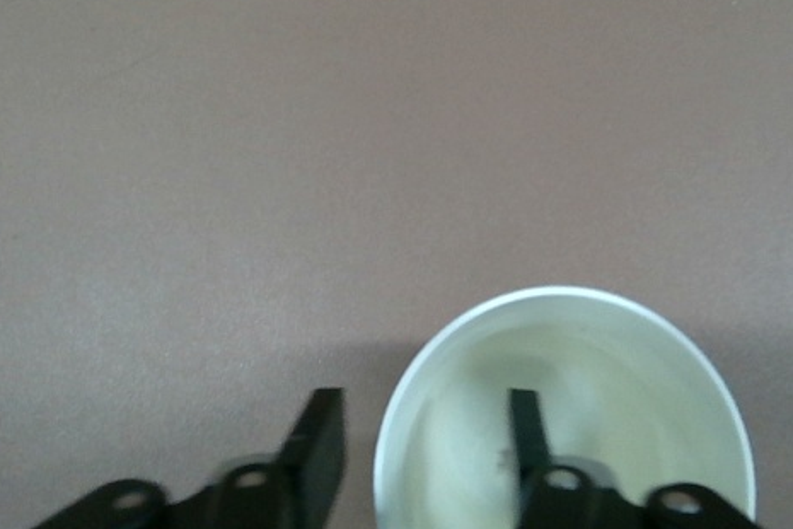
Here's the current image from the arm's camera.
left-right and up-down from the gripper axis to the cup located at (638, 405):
2 inches to the right, then 0 inches up.
